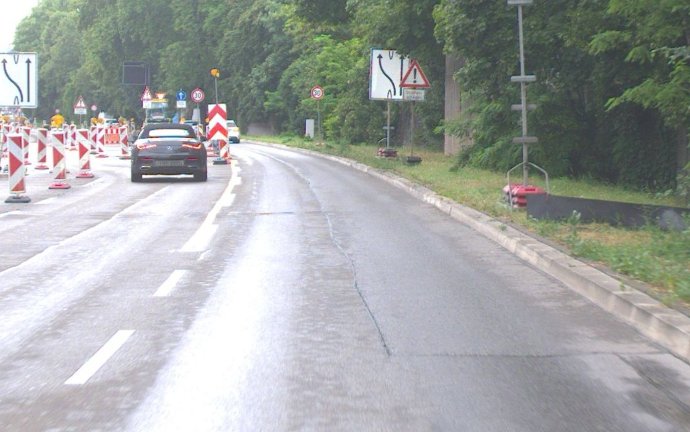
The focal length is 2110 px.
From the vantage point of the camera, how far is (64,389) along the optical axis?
12185 mm

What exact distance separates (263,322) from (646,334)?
3.07m

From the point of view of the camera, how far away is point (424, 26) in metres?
63.9

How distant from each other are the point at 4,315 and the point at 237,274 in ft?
14.6

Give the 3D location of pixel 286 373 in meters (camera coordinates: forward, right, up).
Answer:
(13.00, -0.36, -0.96)

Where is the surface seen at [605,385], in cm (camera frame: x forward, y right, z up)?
(1224, 151, -97)

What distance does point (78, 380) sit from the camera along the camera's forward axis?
492 inches

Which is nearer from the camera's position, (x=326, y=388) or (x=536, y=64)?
(x=326, y=388)

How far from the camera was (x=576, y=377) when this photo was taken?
12.7 m

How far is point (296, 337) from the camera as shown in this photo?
14.9 meters

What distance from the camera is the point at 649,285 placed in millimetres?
16859

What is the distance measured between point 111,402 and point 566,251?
10288 mm

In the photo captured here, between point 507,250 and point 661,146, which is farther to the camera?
point 661,146

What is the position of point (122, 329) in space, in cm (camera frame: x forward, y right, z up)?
(1544, -163, -82)

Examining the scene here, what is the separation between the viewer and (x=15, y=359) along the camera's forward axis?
1362cm

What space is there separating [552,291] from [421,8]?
45.8m

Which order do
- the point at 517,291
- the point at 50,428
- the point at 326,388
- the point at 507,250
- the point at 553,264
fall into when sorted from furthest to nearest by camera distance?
1. the point at 507,250
2. the point at 553,264
3. the point at 517,291
4. the point at 326,388
5. the point at 50,428

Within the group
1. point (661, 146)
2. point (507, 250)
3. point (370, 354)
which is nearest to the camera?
point (370, 354)

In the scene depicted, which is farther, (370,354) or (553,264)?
(553,264)

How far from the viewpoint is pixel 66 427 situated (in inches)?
417

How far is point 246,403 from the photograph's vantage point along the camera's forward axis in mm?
11619

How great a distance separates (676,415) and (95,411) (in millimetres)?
3069

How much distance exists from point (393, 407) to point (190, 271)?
9.33 meters
